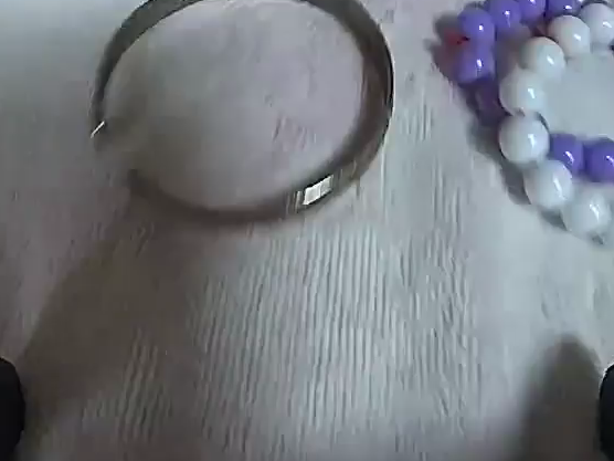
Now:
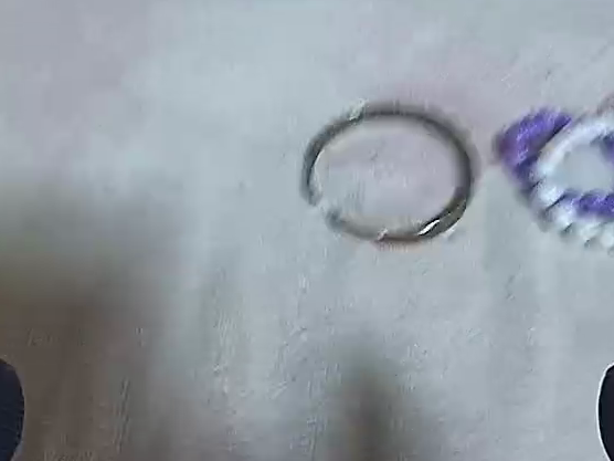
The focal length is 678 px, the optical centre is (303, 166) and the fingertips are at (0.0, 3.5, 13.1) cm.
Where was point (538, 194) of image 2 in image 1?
[510, 138]
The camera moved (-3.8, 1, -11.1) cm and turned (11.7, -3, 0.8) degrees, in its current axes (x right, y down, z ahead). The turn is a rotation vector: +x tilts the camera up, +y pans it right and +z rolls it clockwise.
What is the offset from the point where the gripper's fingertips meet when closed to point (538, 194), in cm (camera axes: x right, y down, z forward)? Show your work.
Match in image 1: (510, 138)
Lens distortion: small
Corrected for the turn = (510, 138) rotated by (-11.7, 3, -0.8) degrees = (553, 275)
Parallax in y = 275 - 194 = 81 px
Pixels from centre = 275 - 166 = 109 px
Depth = (focal length * move down - pixels from centre * move ahead) / parallax = (678 * 1 - 109 * (-11.1)) / 81 = (678 - (-1209.9)) / 81 = 1887.9 / 81 = 23.3 cm
Right of the camera: about 8.4 cm
Down from the camera: about 1.0 cm
Offset = (right, down, depth) - fingertips = (8.4, 1.0, 23.3) - (0.0, 3.5, 13.1) = (8.4, -2.5, 10.2) cm
Would closing now pinch that exact spot? no
